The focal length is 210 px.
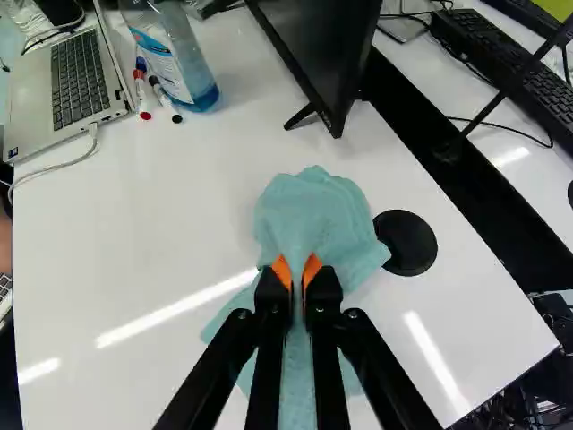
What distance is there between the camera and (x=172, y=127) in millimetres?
360

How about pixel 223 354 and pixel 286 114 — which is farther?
pixel 286 114

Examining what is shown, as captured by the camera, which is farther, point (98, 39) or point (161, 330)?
point (98, 39)

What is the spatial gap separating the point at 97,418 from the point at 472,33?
80.2cm

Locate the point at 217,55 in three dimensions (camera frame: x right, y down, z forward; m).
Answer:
(-0.155, -0.333, 0.420)

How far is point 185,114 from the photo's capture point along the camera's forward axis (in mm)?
369

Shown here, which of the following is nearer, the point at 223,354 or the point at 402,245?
the point at 223,354

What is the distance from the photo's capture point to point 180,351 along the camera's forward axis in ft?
0.804

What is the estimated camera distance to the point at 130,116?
37.1 centimetres

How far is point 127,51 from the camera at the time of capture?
42.7 cm

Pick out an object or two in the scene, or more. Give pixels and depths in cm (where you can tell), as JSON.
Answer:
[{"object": "round black disc", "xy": [409, 243], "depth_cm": 27.9}, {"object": "open silver laptop", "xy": [76, 76], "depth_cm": 39.5}, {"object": "dark monitor", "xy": [319, 40], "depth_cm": 23.4}, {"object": "worktop", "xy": [134, 261], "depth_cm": 28.3}, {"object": "white cable", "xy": [55, 168]}, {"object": "clear bottle", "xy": [165, 53]}]

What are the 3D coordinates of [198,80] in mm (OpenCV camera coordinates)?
(-147, -217, 321)

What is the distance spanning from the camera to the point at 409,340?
9.59 inches

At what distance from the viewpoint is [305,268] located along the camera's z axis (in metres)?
0.143

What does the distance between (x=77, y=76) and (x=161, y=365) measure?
54.7cm

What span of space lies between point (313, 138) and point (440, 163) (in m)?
0.202

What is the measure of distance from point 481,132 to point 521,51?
8.03 inches

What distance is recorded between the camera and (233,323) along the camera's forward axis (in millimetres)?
118
